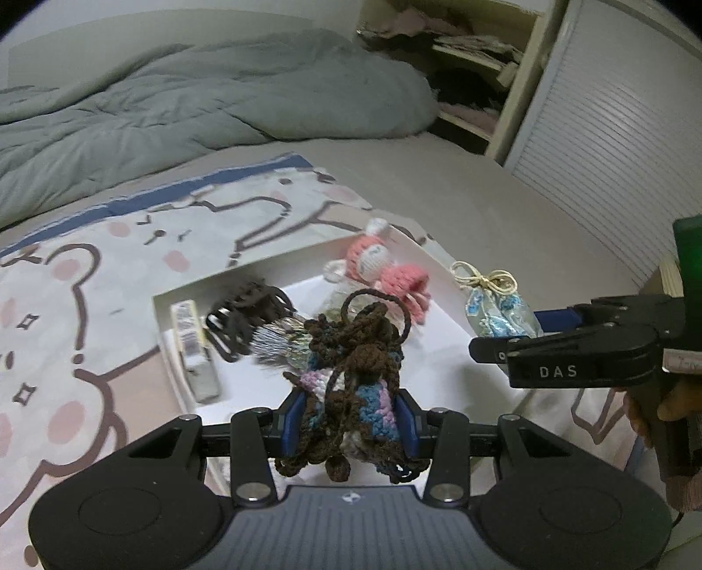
Which has the larger depth value, the spot at pixel (x=194, y=121) or the spot at pixel (x=132, y=542)?
The spot at pixel (x=194, y=121)

How far from the camera would you say the spot at pixel (x=220, y=265) is? I need it in mm.
377 millimeters

Estimate the distance between the camera and the spot at pixel (x=238, y=111). I need it in mm.
612 millimeters

Less than 520 millimeters from the camera: is that where the spot at pixel (x=408, y=384) is? True or false?
True

Could you check which is nearer to the camera, the spot at pixel (x=126, y=261) or the spot at pixel (x=84, y=316)?
The spot at pixel (x=84, y=316)

distance the spot at pixel (x=238, y=111) and the spot at pixel (x=126, y=261)
I need it in mm.
487 millimeters

